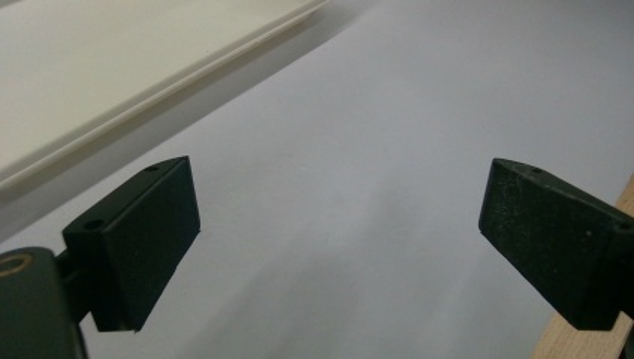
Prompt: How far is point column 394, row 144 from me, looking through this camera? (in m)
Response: Close to 0.177 m.

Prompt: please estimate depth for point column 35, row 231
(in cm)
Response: 14.5 cm.

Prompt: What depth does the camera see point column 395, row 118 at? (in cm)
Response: About 18.7 cm.

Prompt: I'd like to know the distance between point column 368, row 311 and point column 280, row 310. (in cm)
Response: My estimate is 3.5 cm.

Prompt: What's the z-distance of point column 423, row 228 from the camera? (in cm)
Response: I'd estimate 15.0 cm.

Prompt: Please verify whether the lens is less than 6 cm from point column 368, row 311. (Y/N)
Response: N

